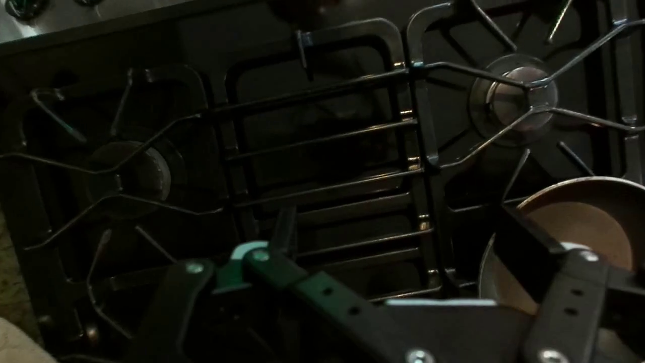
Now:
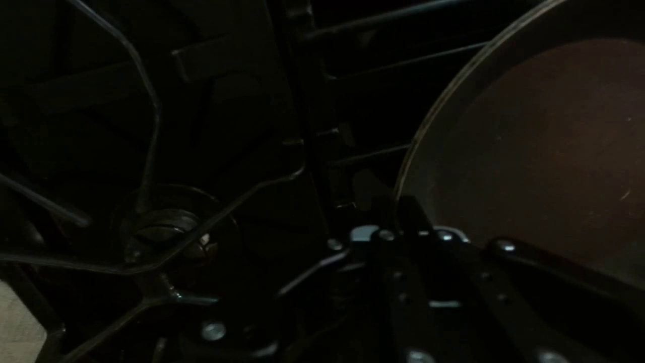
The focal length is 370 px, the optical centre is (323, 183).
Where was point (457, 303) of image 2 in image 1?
on the gripper
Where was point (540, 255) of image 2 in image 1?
on the gripper
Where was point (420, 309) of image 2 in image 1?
on the gripper
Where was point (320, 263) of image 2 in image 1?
on the gripper
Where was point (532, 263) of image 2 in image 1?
on the gripper
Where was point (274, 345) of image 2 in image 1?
on the gripper
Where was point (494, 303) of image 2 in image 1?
on the gripper
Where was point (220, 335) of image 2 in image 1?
on the gripper
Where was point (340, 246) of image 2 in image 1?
on the gripper
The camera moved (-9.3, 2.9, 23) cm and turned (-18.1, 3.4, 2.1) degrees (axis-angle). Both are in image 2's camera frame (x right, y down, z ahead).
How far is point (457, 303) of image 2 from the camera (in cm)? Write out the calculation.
Match in image 1: it moves with the camera, so can't triangulate
Depth ≈ 9.8 cm
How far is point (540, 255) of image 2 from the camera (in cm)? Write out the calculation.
Match in image 1: it moves with the camera, so can't triangulate
Depth ≈ 11.5 cm
